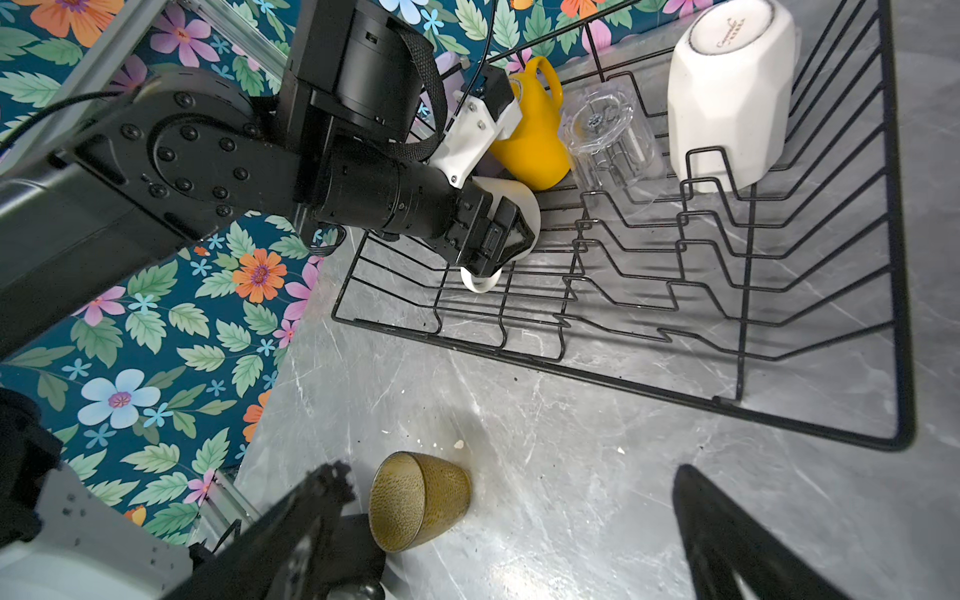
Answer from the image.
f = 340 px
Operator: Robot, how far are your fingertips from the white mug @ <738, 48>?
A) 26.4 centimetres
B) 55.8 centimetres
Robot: A) 26.4 centimetres
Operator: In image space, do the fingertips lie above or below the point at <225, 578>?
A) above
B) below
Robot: A) above
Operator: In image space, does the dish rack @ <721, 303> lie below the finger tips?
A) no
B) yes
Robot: A) no
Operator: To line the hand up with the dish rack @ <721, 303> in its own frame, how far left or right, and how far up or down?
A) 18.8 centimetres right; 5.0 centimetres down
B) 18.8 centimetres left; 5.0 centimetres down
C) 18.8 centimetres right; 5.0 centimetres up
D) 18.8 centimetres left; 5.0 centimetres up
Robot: A) 18.8 centimetres right; 5.0 centimetres down
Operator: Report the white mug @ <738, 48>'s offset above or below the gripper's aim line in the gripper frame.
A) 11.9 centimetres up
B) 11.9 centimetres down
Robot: A) 11.9 centimetres up
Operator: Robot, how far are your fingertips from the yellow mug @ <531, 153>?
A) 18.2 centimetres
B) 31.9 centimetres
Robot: B) 31.9 centimetres
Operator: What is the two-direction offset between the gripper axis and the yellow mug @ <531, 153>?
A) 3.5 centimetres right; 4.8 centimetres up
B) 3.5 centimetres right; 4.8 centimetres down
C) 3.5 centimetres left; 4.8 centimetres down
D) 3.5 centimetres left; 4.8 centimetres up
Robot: A) 3.5 centimetres right; 4.8 centimetres up
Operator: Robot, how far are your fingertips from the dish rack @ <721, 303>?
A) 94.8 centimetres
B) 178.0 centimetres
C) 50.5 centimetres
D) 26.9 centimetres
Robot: D) 26.9 centimetres
